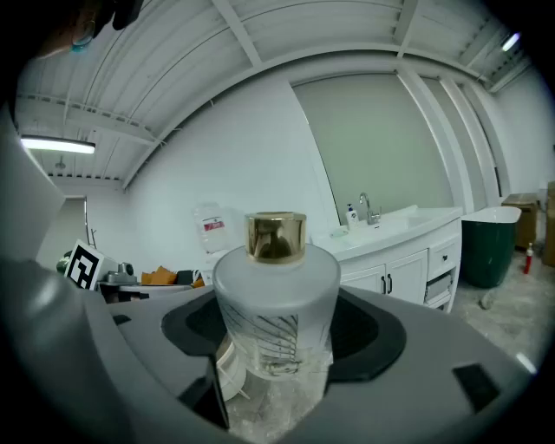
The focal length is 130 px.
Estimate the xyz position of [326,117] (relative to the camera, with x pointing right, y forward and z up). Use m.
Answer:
(0.460, 1.011, 0.990)

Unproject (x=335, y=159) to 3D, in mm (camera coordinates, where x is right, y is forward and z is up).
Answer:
(500, 1034, 539)

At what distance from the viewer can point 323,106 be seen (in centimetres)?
100.5

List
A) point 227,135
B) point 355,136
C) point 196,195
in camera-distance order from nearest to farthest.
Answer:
point 355,136 < point 227,135 < point 196,195

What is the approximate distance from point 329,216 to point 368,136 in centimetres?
85.3

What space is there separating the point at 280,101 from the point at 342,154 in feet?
2.60

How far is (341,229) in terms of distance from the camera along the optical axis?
0.95 metres

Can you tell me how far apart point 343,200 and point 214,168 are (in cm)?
131.0

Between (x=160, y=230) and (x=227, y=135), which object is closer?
(x=227, y=135)

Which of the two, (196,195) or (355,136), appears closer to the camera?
(355,136)

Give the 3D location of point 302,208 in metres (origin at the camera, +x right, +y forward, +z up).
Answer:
(0.195, 1.050, 0.103)

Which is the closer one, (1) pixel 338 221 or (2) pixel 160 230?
(1) pixel 338 221

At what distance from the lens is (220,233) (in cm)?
109.9

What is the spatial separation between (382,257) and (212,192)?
149.7 centimetres

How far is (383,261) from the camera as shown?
1.696 feet

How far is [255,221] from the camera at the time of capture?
6.1 cm

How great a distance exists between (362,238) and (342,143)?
0.85 m

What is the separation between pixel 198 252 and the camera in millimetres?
1384

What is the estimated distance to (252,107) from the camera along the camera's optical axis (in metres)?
1.09

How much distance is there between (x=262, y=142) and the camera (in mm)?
1096

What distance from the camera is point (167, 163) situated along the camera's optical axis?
4.868 feet

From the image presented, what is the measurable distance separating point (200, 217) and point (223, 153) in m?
0.70

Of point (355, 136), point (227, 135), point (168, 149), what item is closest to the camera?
point (355, 136)
